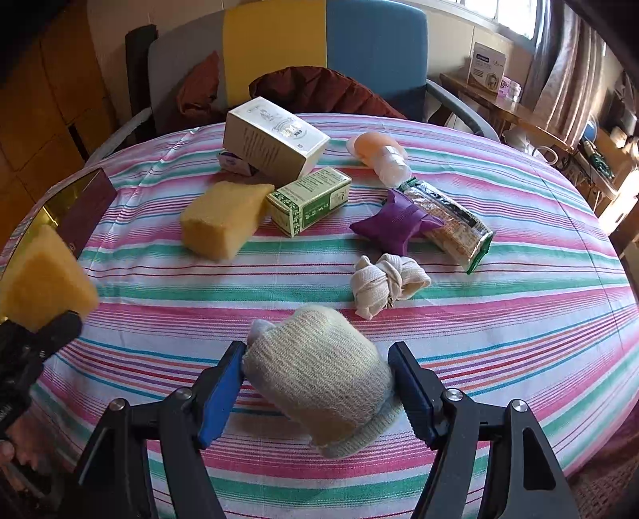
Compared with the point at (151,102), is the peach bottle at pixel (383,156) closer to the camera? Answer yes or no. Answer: yes
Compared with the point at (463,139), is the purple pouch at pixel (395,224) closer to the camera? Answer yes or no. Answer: yes
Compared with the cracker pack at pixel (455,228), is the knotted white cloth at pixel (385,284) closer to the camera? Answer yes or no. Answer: yes
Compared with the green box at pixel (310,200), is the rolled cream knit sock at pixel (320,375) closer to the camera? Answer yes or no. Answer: yes
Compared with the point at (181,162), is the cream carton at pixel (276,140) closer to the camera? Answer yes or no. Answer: yes
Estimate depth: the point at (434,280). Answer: 7.0 inches
